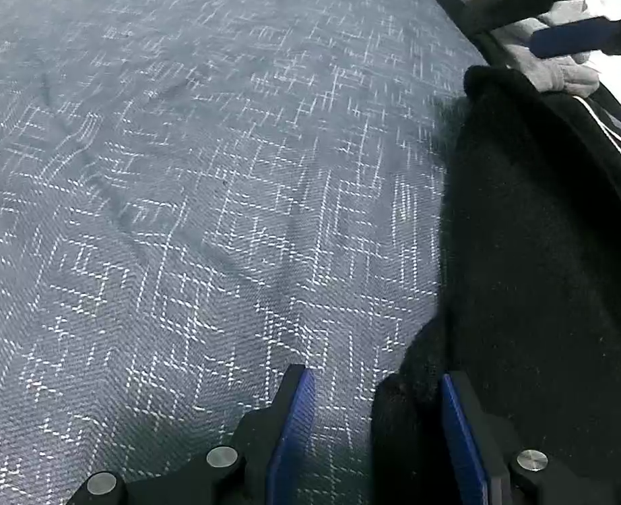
The blue patterned bedspread at (105, 147) and pixel (366, 141) sit about 11 cm from each other.
Pixel (252, 495) and pixel (379, 423) sit about 5 cm from each other.
Pixel (145, 167) and pixel (605, 393) sit about 19 cm from each other.
Pixel (226, 152) and pixel (256, 181) sit about 2 cm from each other.
